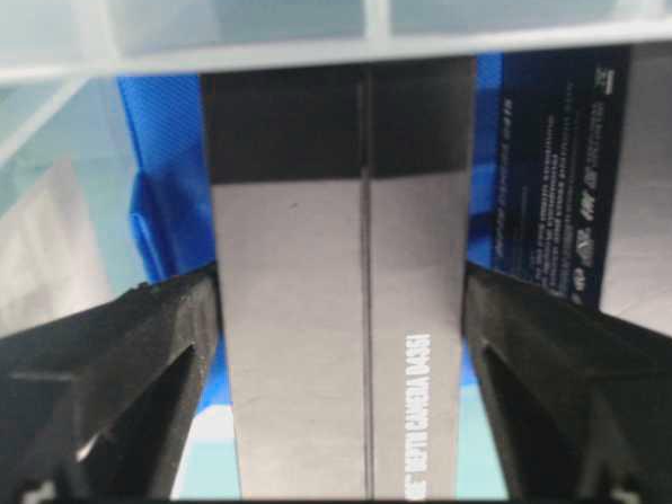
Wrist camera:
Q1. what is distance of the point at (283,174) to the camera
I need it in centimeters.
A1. ~13.6 cm

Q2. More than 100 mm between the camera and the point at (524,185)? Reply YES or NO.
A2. YES

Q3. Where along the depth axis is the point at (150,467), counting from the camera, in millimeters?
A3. ~125 mm

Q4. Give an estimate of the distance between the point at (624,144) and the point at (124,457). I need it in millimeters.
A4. ~108 mm

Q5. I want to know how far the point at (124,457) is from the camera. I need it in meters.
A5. ~0.127 m

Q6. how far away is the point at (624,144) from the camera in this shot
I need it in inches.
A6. ~5.3 in

